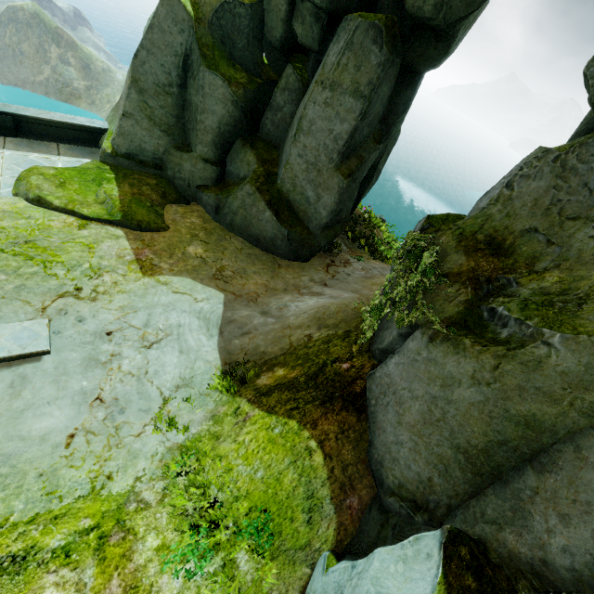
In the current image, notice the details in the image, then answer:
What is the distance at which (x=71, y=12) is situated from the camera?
151ft

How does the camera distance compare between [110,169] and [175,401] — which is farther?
[110,169]

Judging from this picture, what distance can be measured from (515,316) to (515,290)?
648mm

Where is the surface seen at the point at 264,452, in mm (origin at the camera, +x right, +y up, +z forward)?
(-525, -2478, 4734)

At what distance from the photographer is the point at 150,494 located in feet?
15.3

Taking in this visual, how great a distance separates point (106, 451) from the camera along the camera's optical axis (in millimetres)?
5047

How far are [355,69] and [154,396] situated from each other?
31.7 ft

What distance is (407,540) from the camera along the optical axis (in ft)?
9.93

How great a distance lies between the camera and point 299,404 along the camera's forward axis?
5008 mm

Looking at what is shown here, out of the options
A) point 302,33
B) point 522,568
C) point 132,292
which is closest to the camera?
point 522,568

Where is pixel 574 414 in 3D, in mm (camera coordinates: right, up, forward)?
(2746, -1160, 2934)

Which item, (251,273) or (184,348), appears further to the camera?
(251,273)

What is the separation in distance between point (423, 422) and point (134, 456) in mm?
4810

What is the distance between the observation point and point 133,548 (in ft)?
12.9

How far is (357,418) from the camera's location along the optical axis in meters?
4.66

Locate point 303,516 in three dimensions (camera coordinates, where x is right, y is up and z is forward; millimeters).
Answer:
(84, -3043, 4117)

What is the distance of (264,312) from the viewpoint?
312 inches

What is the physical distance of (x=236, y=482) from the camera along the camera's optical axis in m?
4.62

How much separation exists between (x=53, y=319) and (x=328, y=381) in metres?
5.84

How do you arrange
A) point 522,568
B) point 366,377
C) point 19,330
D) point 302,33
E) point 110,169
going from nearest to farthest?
1. point 522,568
2. point 366,377
3. point 19,330
4. point 302,33
5. point 110,169

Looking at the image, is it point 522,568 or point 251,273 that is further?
point 251,273

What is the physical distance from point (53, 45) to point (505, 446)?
53248 mm

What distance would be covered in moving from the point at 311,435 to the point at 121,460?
3.32 m
